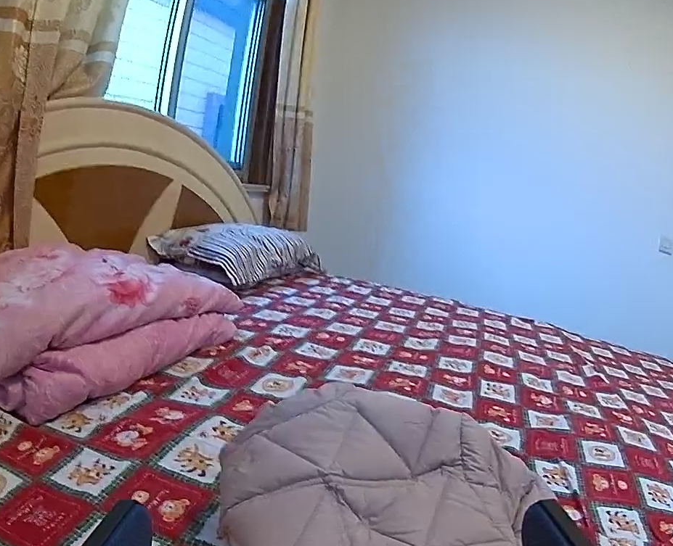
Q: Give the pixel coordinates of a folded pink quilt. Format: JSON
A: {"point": [77, 322]}
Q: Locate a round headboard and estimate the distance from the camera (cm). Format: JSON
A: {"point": [97, 199], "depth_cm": 110.4}
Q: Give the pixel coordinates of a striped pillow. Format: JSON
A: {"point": [243, 249]}
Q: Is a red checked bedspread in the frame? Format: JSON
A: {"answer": true}
